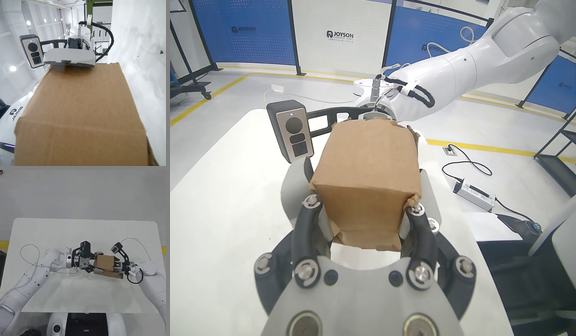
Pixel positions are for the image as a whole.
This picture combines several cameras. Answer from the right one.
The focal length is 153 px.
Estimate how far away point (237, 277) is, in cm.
19.4
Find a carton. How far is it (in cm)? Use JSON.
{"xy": [365, 178], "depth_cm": 9.4}
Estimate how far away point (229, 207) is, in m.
0.26
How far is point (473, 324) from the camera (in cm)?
19.4
